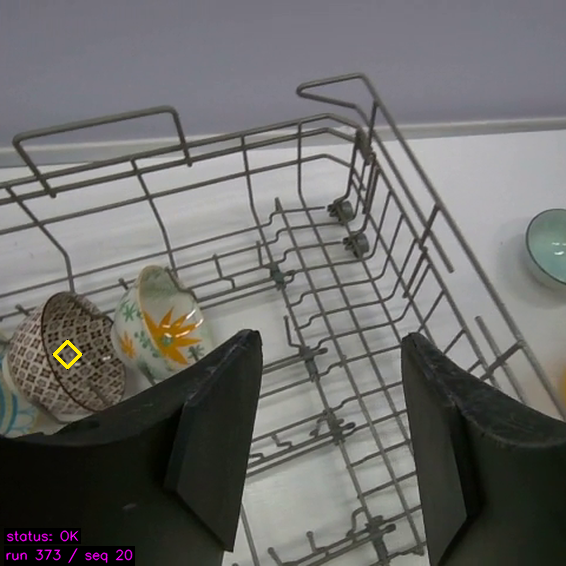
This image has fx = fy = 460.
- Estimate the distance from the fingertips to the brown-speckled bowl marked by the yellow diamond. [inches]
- 16.0 inches
